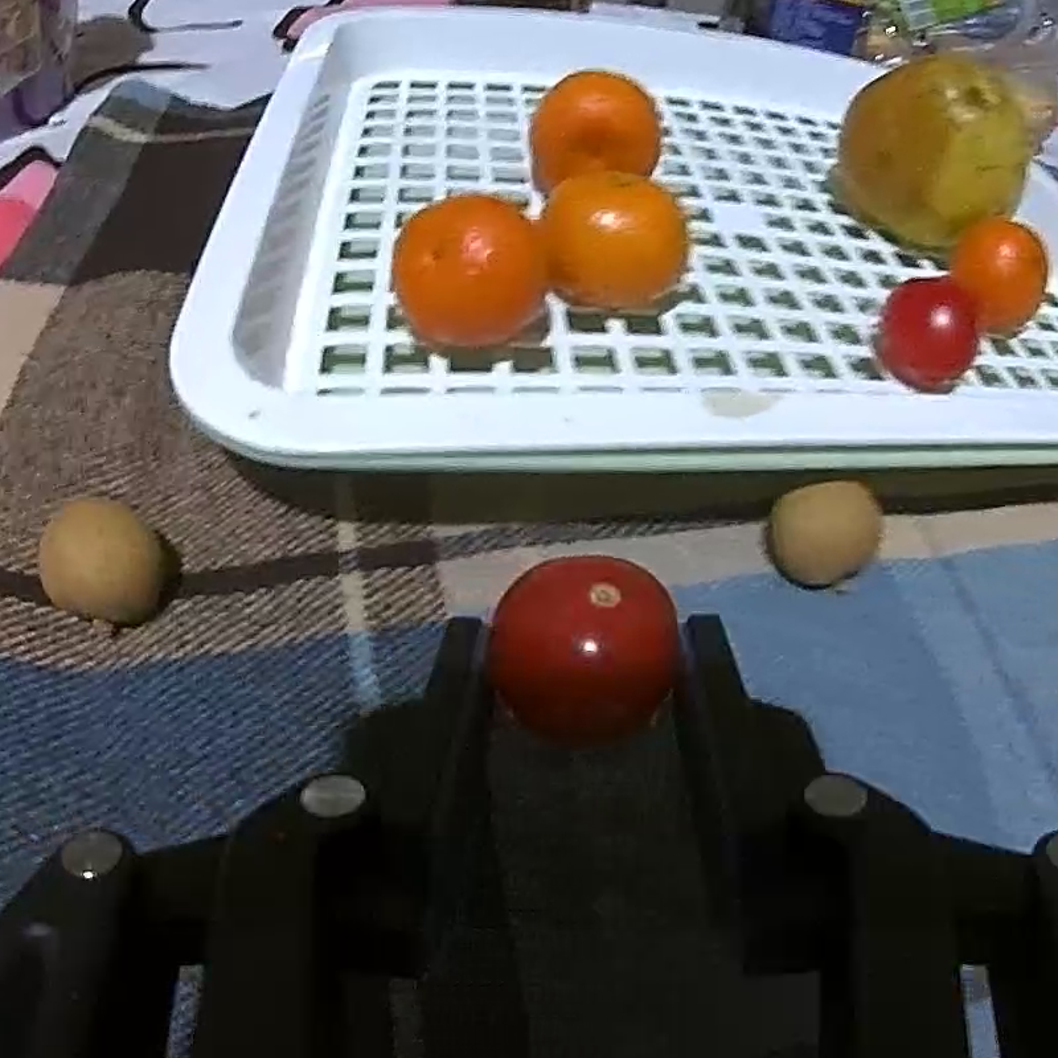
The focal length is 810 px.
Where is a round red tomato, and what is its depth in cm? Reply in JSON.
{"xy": [583, 647], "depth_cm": 11.0}
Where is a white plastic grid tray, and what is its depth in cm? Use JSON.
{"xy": [726, 429], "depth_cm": 15.8}
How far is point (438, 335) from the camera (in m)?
0.185
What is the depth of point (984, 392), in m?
0.223
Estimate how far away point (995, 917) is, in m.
0.062
